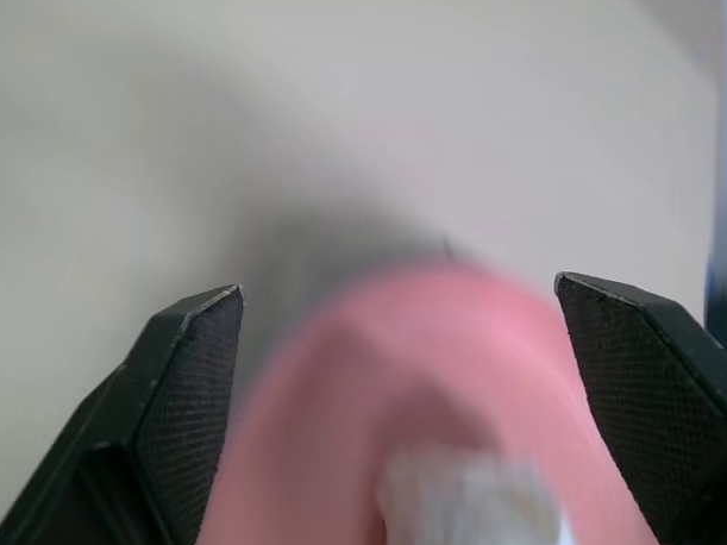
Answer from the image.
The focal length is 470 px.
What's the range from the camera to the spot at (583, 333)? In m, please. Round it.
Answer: 0.09
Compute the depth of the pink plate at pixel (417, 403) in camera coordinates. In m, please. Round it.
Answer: 0.17
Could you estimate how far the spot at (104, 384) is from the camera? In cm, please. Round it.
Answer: 6
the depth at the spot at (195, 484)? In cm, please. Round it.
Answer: 7
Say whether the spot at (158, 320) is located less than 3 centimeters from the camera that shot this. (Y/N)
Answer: N
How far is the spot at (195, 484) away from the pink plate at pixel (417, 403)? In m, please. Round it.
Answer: 0.11
